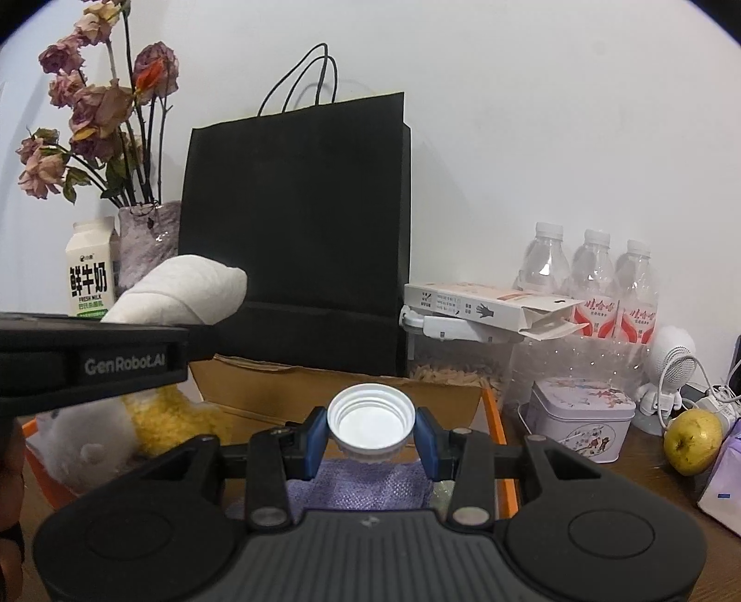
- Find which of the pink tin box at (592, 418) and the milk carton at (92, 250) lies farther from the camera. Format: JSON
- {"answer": "milk carton"}
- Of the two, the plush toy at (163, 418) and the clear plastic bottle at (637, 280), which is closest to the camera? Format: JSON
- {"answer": "plush toy"}
